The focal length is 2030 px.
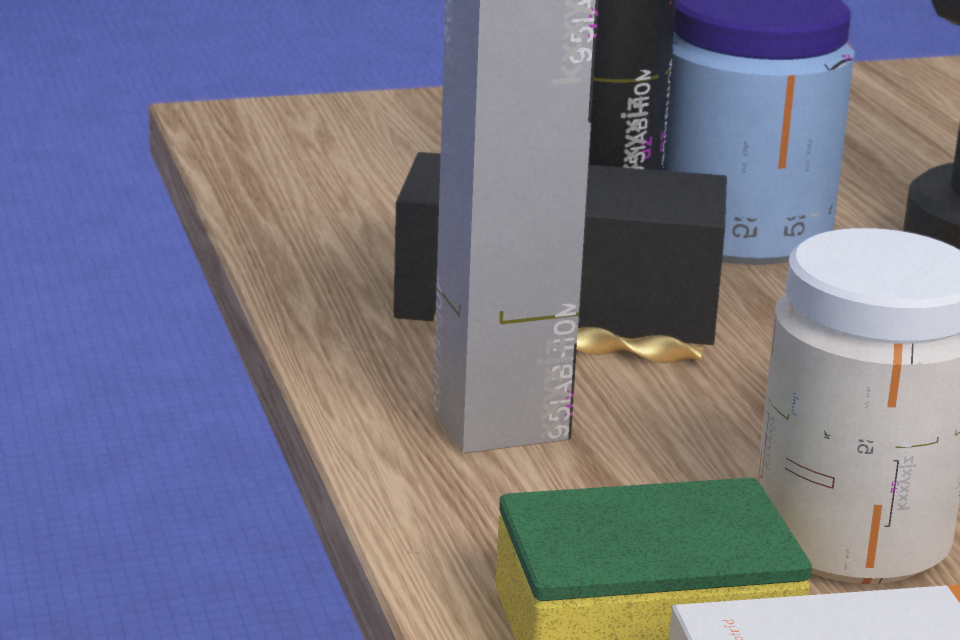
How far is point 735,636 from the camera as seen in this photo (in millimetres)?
569

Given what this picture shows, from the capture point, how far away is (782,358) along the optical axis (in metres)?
0.653

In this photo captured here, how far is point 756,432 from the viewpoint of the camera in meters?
0.763

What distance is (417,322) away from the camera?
0.841 meters

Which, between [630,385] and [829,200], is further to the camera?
[829,200]

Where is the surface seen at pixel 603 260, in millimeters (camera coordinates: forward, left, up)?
(821, -50, 24)

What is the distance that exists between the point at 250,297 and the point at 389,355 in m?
0.080

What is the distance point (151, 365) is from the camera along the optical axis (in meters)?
2.346

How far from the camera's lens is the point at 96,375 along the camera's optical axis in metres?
2.317

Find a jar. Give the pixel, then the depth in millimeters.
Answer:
[762,115], 874 millimeters

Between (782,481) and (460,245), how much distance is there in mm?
142

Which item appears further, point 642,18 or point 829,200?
point 829,200

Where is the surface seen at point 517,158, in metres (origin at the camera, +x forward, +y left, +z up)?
(0.696, -0.013, 0.055)

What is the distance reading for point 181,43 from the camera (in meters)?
3.477

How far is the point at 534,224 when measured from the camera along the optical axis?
0.709 meters

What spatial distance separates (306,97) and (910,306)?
0.540 metres

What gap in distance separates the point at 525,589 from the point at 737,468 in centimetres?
15.3

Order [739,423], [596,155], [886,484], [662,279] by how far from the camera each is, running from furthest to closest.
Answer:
1. [596,155]
2. [662,279]
3. [739,423]
4. [886,484]
